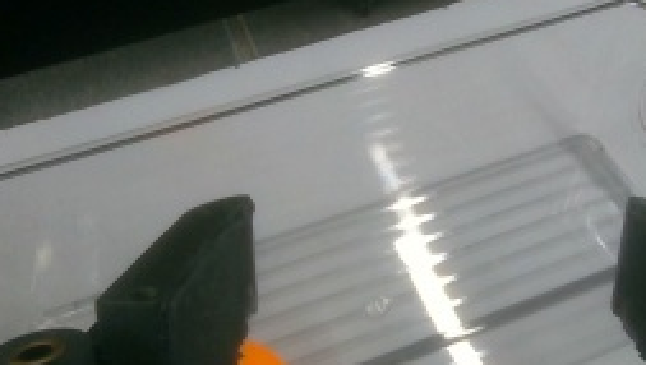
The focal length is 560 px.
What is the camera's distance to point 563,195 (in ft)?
0.750

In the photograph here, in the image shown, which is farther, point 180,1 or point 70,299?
point 180,1

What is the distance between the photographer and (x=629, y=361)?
0.185 m

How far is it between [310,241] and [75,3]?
1.116 metres

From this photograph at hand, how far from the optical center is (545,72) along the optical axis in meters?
0.212

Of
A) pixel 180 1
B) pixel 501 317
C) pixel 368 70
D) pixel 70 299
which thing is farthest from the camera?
pixel 180 1

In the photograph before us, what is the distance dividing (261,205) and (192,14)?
44.97 inches

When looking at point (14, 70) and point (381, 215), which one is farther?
point (14, 70)

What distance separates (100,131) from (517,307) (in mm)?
235

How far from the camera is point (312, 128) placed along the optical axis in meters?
0.198

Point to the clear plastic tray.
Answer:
[358,144]

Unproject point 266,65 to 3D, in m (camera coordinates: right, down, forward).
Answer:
(-0.030, -0.064, 0.312)

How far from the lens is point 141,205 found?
202mm

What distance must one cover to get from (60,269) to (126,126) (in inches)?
3.96

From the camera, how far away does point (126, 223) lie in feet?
0.675

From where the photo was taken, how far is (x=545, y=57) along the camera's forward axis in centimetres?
20.5

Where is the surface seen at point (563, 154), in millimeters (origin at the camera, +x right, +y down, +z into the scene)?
(109, -13, 242)

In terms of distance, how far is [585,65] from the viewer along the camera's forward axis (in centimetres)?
21.3
